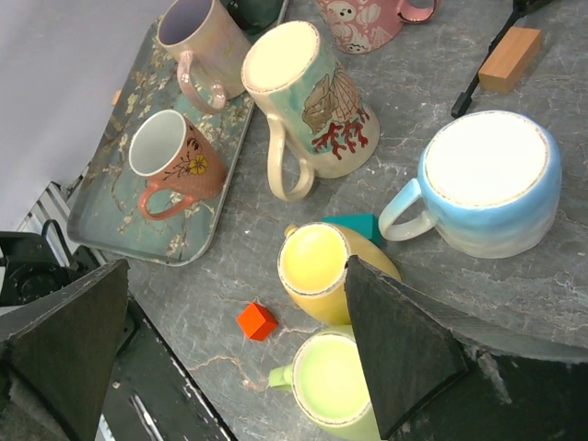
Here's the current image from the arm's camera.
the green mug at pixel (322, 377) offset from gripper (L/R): right: 5 centimetres
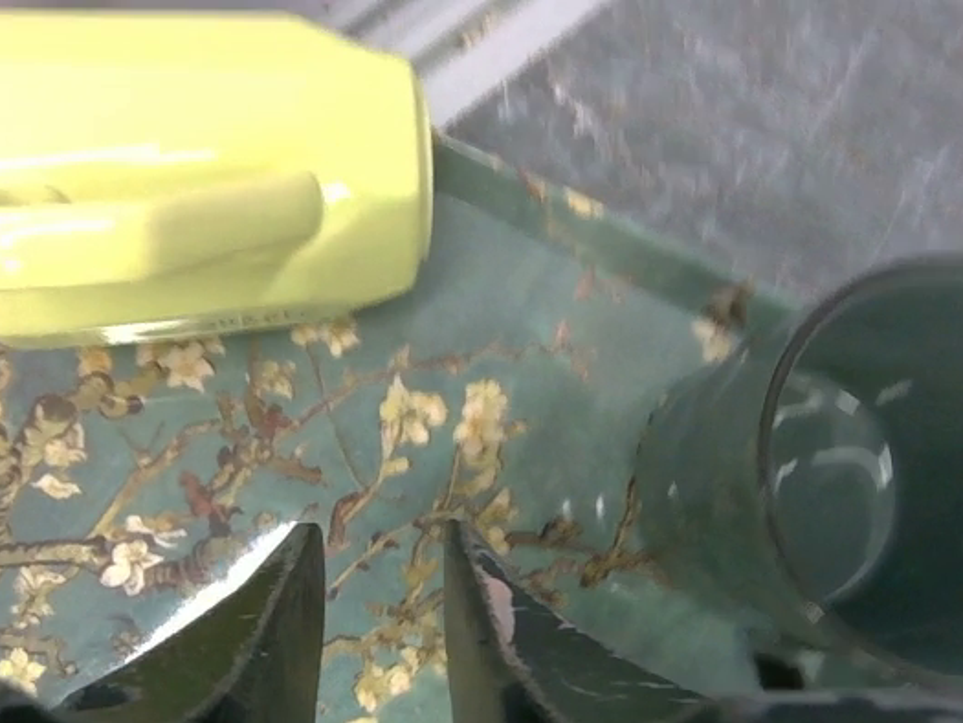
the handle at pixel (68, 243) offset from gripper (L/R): left: 6 centimetres
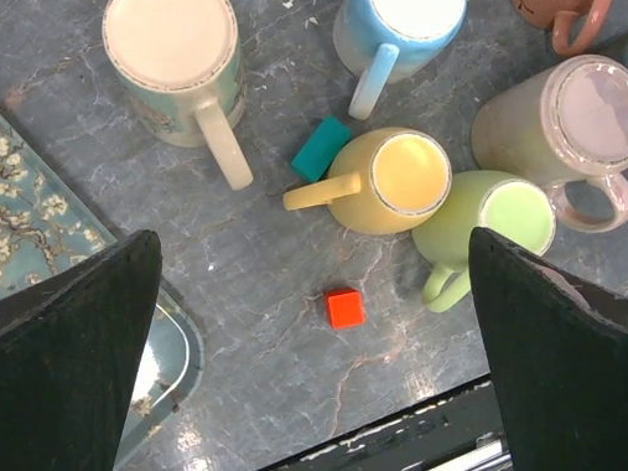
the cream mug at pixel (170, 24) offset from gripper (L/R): left: 8 centimetres
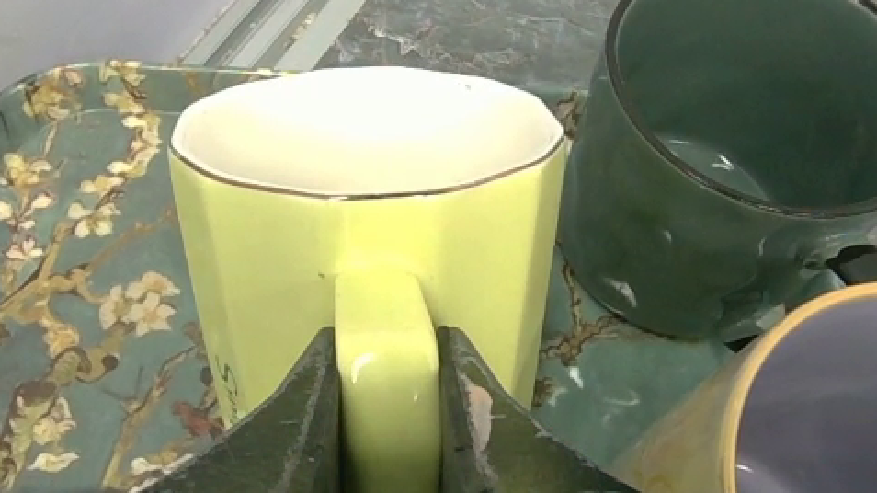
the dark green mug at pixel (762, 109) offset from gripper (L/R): right: 12 centimetres
